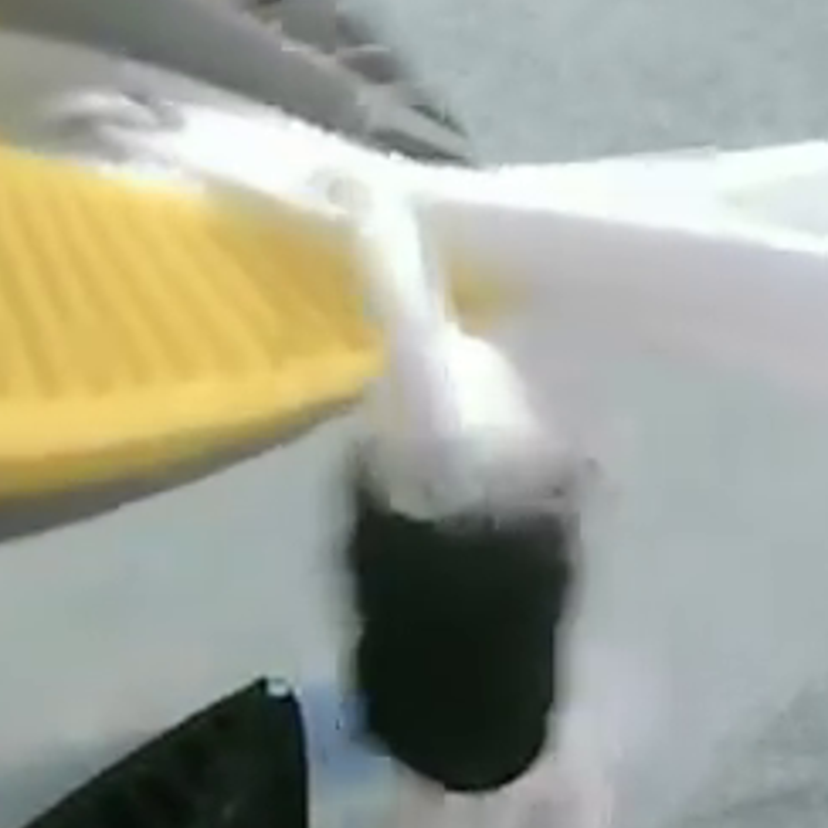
- Quick one: depth of the black toggle seen at x=446, y=615? Round it. Answer in a sentence.
- The black toggle seen at x=446, y=615 lies at roughly 12 cm from the camera.
- The black toggle seen at x=446, y=615 less wide than 3 cm? (Y/N)
- Y
